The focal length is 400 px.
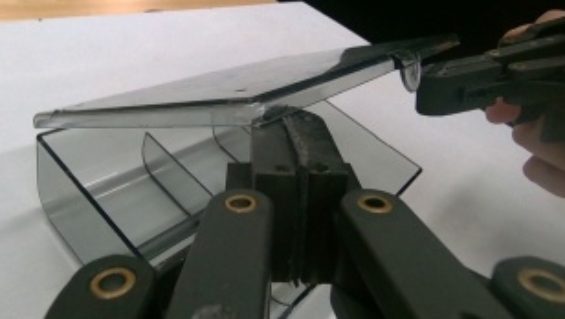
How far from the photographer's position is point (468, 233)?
309 millimetres

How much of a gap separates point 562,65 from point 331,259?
0.182 metres

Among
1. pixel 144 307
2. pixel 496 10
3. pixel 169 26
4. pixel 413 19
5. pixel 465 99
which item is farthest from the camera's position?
pixel 413 19

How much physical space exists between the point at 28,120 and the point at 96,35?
0.128 metres

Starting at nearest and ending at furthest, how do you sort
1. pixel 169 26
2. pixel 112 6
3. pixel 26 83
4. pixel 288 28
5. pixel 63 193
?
pixel 63 193 → pixel 26 83 → pixel 169 26 → pixel 112 6 → pixel 288 28

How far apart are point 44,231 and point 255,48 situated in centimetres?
29.5

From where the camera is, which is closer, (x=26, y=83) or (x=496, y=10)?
(x=26, y=83)

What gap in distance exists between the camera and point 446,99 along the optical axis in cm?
21.1

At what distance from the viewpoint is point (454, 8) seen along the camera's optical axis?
931 mm

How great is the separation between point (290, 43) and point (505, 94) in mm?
291

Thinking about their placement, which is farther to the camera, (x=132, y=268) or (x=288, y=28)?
(x=288, y=28)

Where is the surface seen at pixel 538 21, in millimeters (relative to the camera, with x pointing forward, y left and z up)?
(248, -152, 83)

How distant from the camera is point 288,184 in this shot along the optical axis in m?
0.082

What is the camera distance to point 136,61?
31.5 centimetres

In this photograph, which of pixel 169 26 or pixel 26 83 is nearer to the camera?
pixel 26 83

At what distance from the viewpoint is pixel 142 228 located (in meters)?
0.201

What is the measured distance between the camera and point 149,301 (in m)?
0.056

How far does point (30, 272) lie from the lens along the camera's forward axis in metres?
0.163

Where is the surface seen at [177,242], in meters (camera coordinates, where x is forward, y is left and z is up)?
(0.193, 0.052, -0.041)

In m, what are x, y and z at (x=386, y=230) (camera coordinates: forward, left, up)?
(0.070, -0.017, -0.012)

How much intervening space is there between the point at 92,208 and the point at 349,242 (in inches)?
4.40

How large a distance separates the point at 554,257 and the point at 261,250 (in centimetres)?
34.2

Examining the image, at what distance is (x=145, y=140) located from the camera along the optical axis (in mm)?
217
